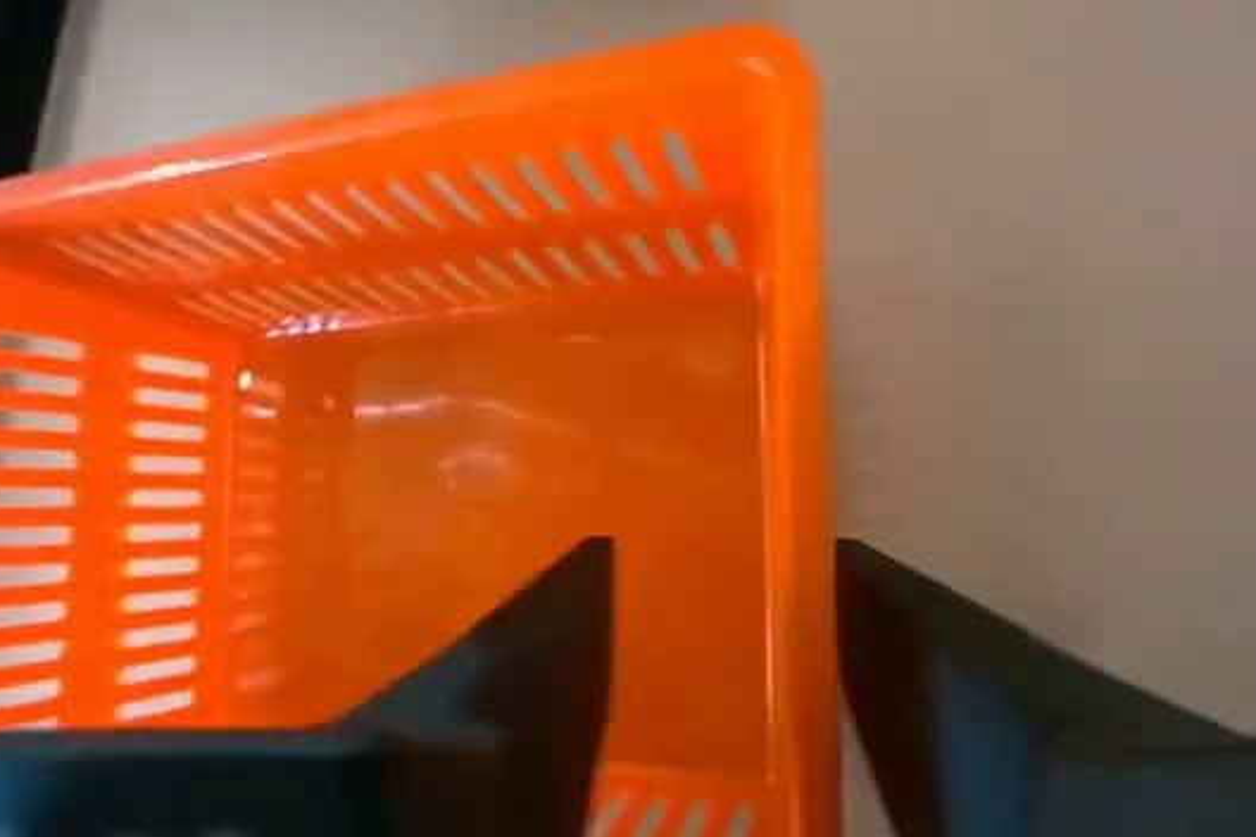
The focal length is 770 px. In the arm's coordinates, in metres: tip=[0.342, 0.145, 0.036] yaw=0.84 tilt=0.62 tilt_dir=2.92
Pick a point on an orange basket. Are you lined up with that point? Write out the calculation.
Orange basket: pixel (343, 353)
Spot straight below the gripper: (778, 573)
Offset right in the picture ≈ -0.103 m
Offset up in the picture ≈ 0.053 m
Picture right, in the arm's axes = (cos(yaw), sin(yaw)) = (cos(0.84), sin(0.84)) = (0.667, 0.745)
Picture up, in the arm's axes = (-sin(yaw), cos(yaw)) = (-0.745, 0.667)
Move = offset right × picture right + offset up × picture up = -0.103 × (0.667, 0.745) + 0.053 × (-0.745, 0.667) = (-0.108, -0.041) m
Goal = tip + move = (0.342, 0.145) + (-0.108, -0.041) = (0.234, 0.104) m
Length of the move = √((-0.108)² + (-0.041)²) = 0.116 m
Lined up (within 0.02 m)? 0.116 ≥ 0.02, so no
